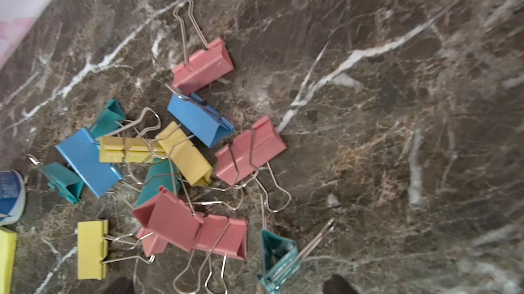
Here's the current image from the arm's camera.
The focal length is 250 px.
How far should the jaws open to grab the pink clip at column 261, row 135, in centimeters? Digits only.
2.8
In the actual world, the teal clip at column 112, row 115 is how far from the pink clip at column 261, row 135, in centimeters? Digits only.
15.1
How long does the pink clip at column 261, row 135 measure from end to end, in centimeters? Digits only.
5.3
